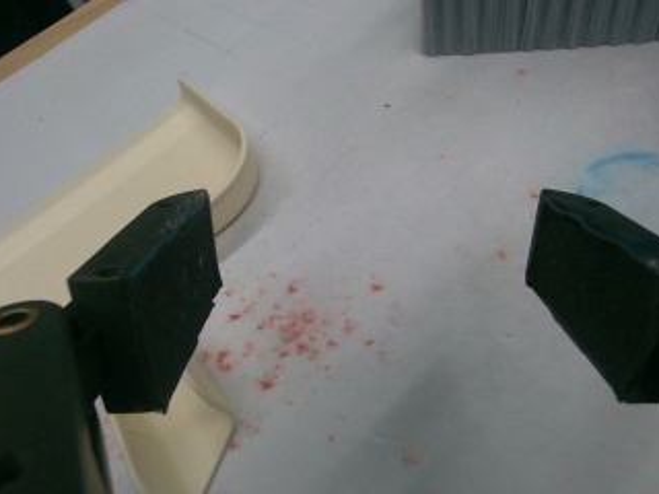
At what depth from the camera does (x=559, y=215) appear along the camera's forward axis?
9.3cm

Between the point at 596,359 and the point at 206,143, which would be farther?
the point at 206,143

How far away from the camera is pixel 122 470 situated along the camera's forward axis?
5.87 inches

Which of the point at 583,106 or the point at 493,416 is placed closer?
the point at 493,416

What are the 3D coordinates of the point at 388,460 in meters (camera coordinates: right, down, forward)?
(0.017, 0.062, 0.130)

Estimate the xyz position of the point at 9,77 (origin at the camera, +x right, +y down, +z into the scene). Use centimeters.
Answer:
(-23.4, -12.4, 33.6)

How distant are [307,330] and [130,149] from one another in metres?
0.154

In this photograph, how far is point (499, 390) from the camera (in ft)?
0.432

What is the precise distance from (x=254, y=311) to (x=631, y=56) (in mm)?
194

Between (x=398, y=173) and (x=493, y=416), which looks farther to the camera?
(x=398, y=173)

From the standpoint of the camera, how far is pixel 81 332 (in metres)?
0.075

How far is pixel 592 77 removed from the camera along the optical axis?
7.38 inches

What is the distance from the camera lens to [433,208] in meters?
0.173

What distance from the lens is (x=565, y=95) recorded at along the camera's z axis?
0.610 ft

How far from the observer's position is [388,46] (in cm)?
23.7

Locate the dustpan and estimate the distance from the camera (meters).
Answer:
[120, 194], 0.228 meters

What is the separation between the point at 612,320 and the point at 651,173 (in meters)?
0.106
